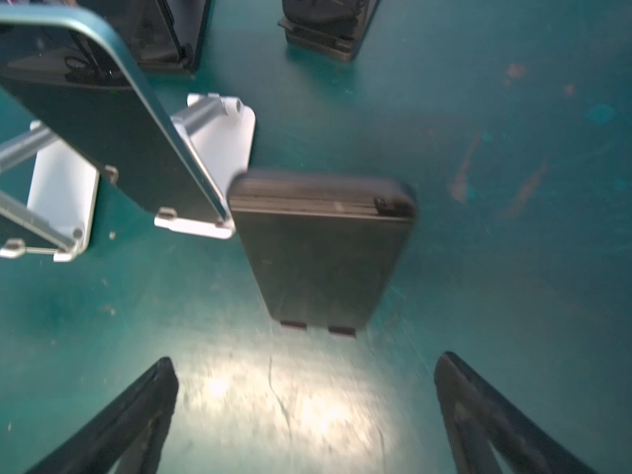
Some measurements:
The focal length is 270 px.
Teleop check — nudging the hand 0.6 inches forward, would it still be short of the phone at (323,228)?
Yes.
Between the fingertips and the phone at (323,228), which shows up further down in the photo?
The fingertips.
